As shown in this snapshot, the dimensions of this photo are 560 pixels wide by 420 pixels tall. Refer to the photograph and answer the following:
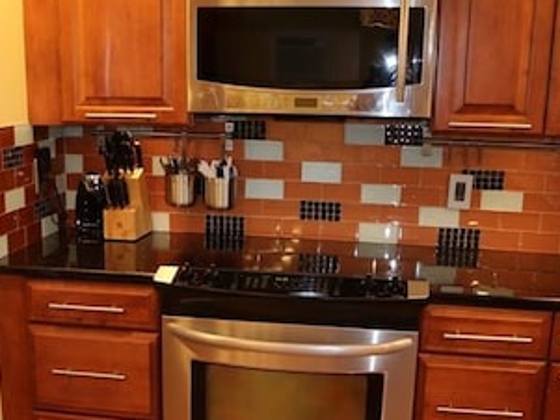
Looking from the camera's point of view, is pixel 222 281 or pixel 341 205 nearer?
pixel 222 281

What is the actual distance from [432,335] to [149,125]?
1185 millimetres

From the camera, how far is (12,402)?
8.44 ft

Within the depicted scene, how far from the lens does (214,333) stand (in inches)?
93.9

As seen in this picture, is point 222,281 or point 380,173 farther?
point 380,173

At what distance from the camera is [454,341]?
2358 millimetres

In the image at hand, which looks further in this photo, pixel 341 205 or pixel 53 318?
pixel 341 205

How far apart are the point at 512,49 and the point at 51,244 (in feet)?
5.38

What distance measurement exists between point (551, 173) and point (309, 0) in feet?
3.43

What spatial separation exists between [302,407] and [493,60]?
3.94 feet

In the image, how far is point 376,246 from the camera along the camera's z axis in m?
2.90

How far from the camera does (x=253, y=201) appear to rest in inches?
118

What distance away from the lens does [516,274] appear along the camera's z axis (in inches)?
102

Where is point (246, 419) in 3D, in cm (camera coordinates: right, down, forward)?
(-10, 65, 246)

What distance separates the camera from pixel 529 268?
2661mm

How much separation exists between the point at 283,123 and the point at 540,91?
0.87 metres

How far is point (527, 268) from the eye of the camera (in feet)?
8.73

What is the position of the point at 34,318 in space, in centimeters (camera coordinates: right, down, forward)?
(-79, 35, 250)

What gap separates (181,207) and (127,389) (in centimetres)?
78

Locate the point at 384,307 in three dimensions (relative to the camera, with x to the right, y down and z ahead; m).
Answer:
(0.30, 0.28, 2.33)

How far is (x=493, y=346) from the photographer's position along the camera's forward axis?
235cm
